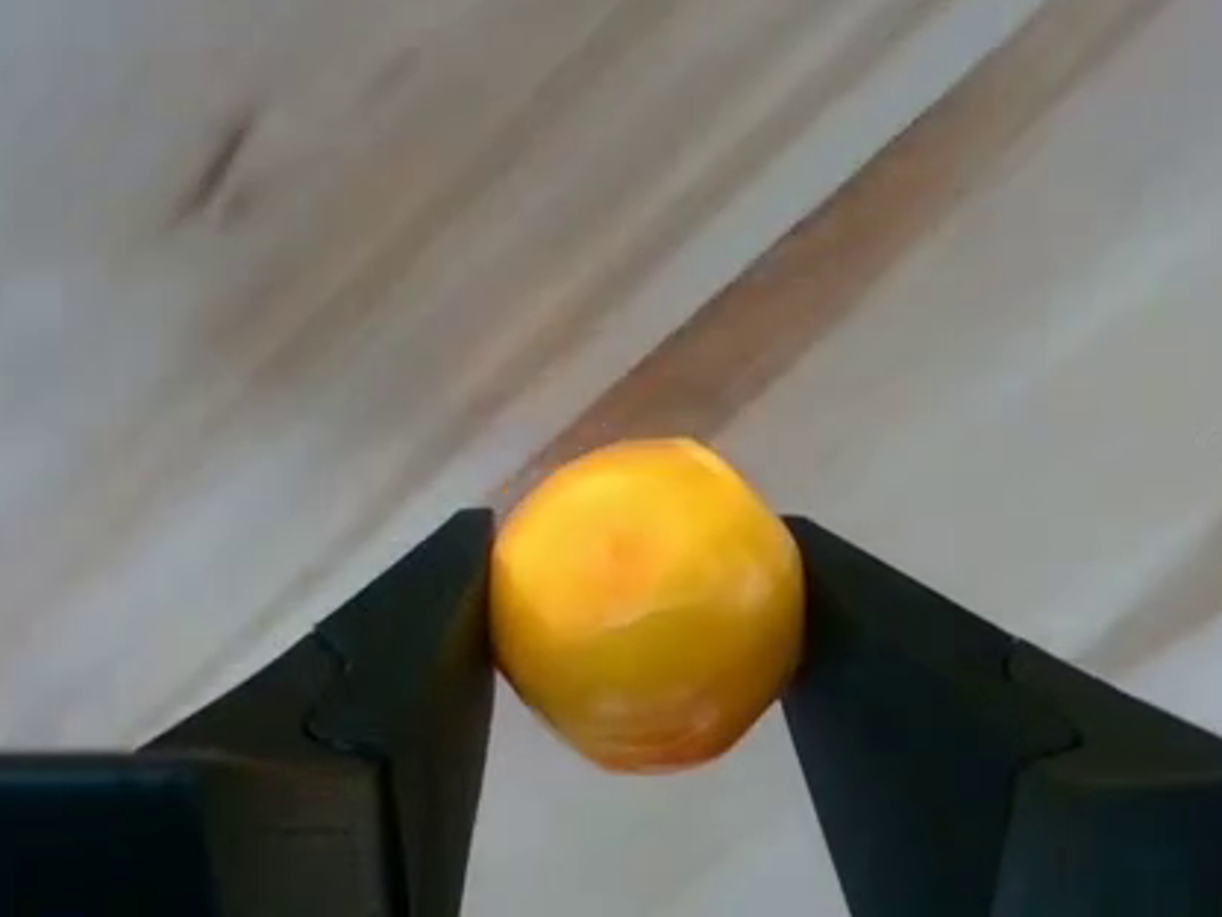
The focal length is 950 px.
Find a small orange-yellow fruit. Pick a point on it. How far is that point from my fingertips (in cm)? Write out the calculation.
Where the fingertips would meet: pixel (627, 563), depth ≈ 11.0 cm
Small orange-yellow fruit: pixel (647, 606), depth ≈ 8.2 cm
Forward = object depth − fingertip depth = 8.2 − 11.0 = -2.8 cm
Right of the fingertips ≈ -0.1 cm
Down from the fingertips ≈ -0.1 cm
Straight-line distance = √(forward² + right² + down²) = √((-2.8)² + (-0.1)² + (-0.1)²) = 2.8 cm
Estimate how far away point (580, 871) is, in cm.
17.4
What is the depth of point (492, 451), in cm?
12.2
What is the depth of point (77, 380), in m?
0.106
